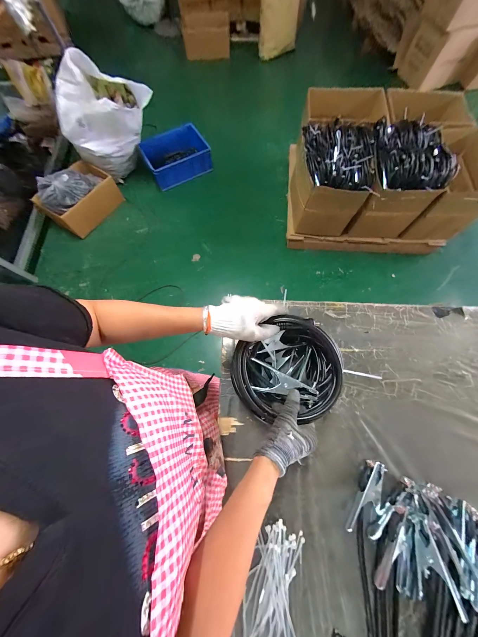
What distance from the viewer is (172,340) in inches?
50.65

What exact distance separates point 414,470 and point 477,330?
1.256 feet

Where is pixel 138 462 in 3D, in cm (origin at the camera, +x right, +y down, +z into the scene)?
(-9.3, 13.3, 19.5)

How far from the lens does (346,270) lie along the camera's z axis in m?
1.387

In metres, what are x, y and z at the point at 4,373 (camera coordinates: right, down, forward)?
(-0.173, 0.040, 0.156)

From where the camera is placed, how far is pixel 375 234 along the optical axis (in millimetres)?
1324

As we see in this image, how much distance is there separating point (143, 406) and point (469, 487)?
0.674m

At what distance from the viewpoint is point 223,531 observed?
26.4cm

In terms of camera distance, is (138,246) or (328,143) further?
(138,246)

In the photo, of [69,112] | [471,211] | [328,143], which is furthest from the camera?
[69,112]

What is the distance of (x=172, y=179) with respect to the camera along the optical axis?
1.670 metres

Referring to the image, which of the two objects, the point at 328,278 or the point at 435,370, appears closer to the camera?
the point at 435,370

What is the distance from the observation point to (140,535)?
0.546 ft

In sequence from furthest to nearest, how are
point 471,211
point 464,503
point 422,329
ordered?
point 471,211, point 422,329, point 464,503

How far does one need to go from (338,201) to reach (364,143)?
11.14 inches

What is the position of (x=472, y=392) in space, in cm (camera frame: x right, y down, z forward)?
(54.1, 17.2, 49.2)

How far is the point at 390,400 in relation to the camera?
491 mm

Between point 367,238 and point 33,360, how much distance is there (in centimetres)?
162.3

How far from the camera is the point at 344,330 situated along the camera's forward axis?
541 mm

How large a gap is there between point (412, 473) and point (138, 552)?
54.2 centimetres

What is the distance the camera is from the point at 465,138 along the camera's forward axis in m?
1.118

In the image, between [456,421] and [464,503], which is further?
[456,421]
